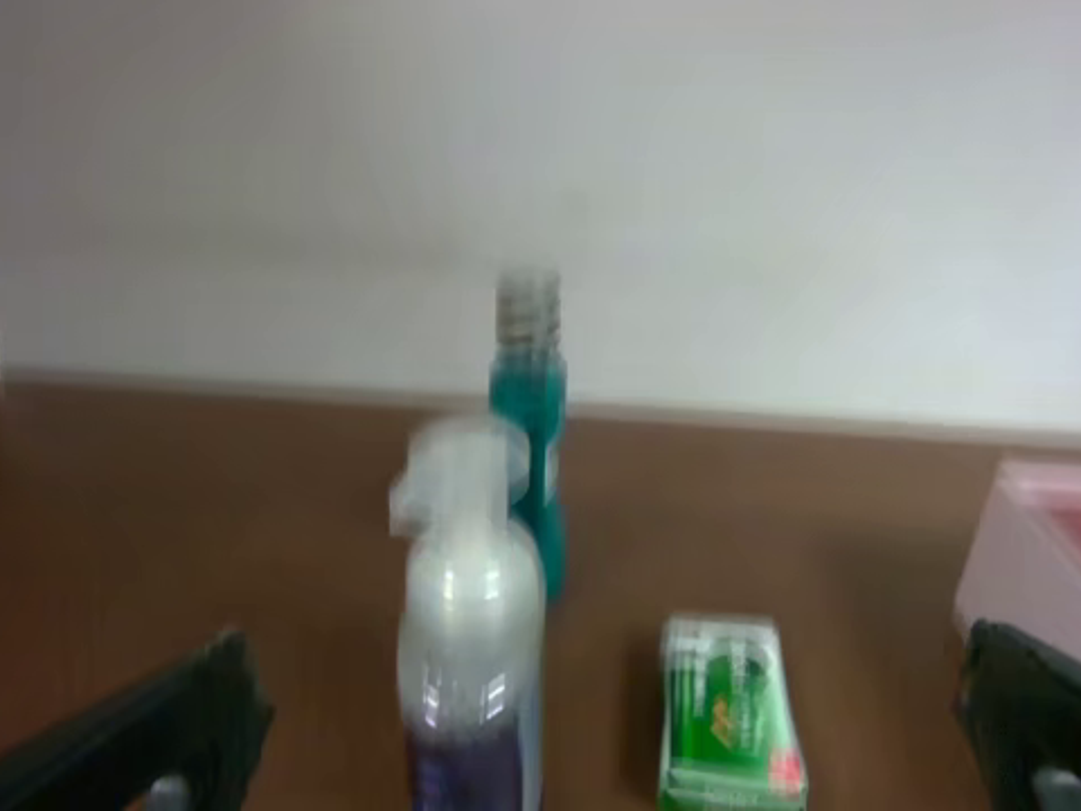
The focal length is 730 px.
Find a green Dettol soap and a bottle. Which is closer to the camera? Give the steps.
Green Dettol soap: at (733, 762), depth ≈ 28.3 cm
Bottle: at (471, 627), depth ≈ 20.7 cm
Compare the depths: 20.7 < 28.3
Answer: bottle
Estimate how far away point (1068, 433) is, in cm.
65.0
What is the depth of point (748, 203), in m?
0.582
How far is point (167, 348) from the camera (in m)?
0.655
